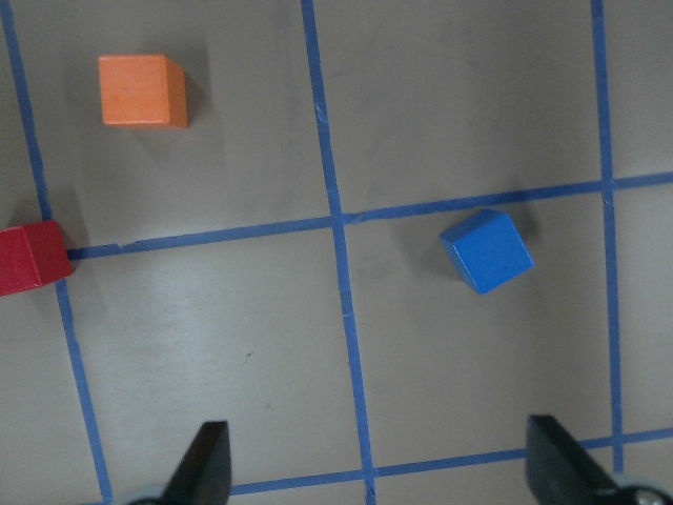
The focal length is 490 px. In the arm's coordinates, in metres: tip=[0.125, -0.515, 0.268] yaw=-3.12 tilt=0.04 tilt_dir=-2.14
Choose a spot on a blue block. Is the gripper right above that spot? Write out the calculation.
Blue block: pixel (487, 251)
Where the gripper would land: (347, 292)
Error right in the picture ≈ 0.108 m
Error up in the picture ≈ 0.039 m
Picture right, in the arm's axes = (cos(yaw), sin(yaw)) = (cos(-3.12), sin(-3.12)) = (-1.000, -0.022)
Picture up, in the arm's axes = (-sin(yaw), cos(yaw)) = (0.022, -1.000)
Move = error right × picture right + error up × picture up = 0.108 × (-1.000, -0.022) + 0.039 × (0.022, -1.000) = (-0.107, -0.041) m
New position = tip + move = (0.125, -0.515) + (-0.107, -0.041) = (0.018, -0.556) m
Distance to move = √((-0.107)² + (-0.041)²) = 0.115 m
Lined up (within 0.02 m)? 0.115 ≥ 0.02, so no
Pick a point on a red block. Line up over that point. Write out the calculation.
Red block: pixel (34, 257)
Where the gripper would land: (347, 292)
Error right in the picture ≈ -0.243 m
Error up in the picture ≈ 0.041 m
Picture right, in the arm's axes = (cos(yaw), sin(yaw)) = (cos(-3.12), sin(-3.12)) = (-1.000, -0.022)
Picture up, in the arm's axes = (-sin(yaw), cos(yaw)) = (0.022, -1.000)
Move = error right × picture right + error up × picture up = -0.243 × (-1.000, -0.022) + 0.041 × (0.022, -1.000) = (0.244, -0.036) m
New position = tip + move = (0.125, -0.515) + (0.244, -0.036) = (0.369, -0.551) m
Distance to move = √(0.244² + (-0.036)²) = 0.247 m
Lined up before moving (within 0.02 m)? 0.247 ≥ 0.02, so no
